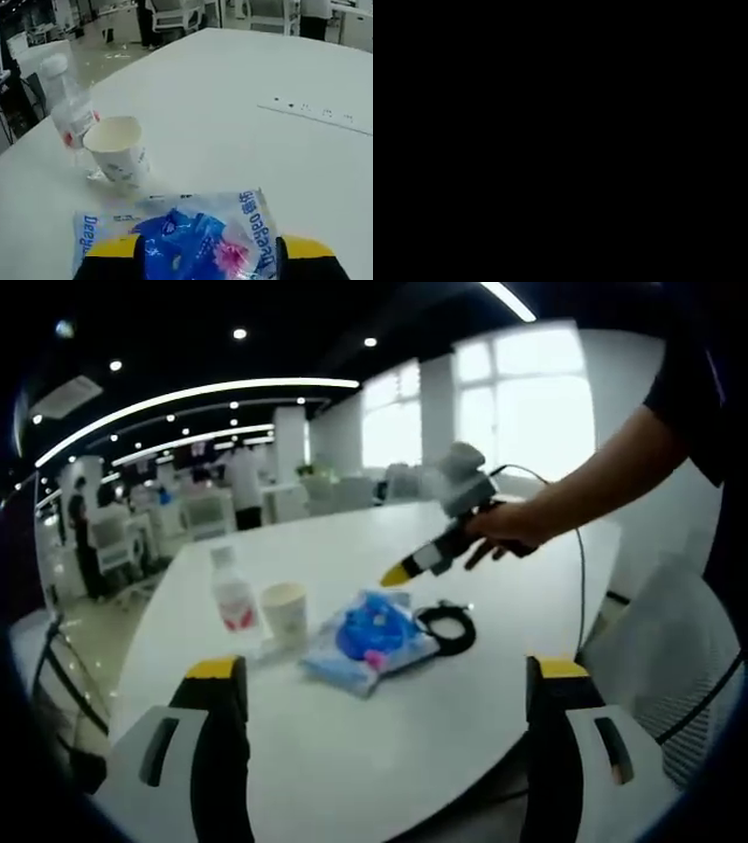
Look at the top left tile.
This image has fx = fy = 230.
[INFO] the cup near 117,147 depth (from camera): 231mm.
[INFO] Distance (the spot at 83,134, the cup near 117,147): 67mm.
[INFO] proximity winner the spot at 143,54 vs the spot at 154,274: The spot at 154,274.
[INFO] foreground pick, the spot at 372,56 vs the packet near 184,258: The packet near 184,258.
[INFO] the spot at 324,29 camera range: 1987mm.
